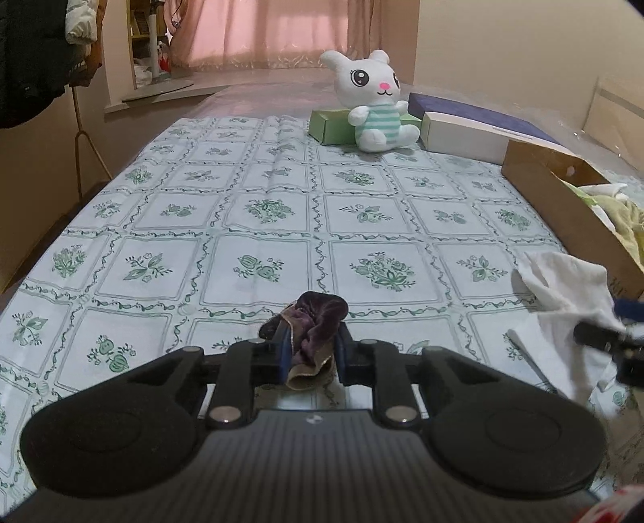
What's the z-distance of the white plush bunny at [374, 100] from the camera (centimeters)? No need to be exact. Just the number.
40
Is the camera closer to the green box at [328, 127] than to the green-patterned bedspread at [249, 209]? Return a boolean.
False
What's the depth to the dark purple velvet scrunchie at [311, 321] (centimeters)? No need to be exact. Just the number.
14
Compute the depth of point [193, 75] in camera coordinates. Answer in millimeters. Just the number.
1554
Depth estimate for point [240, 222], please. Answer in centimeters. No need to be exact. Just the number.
28
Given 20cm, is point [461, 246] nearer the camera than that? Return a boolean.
False
